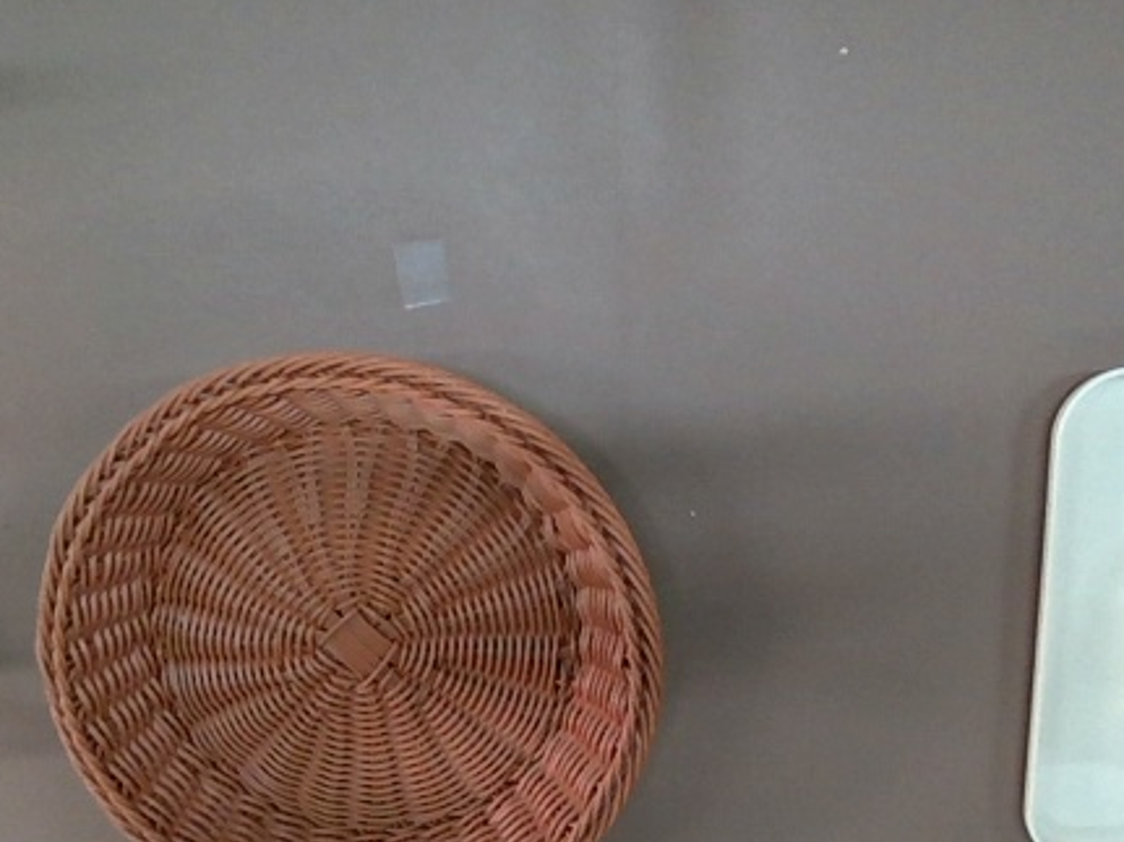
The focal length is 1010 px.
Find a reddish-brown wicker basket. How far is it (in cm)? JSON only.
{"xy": [353, 650], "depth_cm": 52.3}
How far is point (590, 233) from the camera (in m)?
0.480
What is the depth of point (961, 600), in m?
0.516
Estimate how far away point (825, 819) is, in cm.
54.7
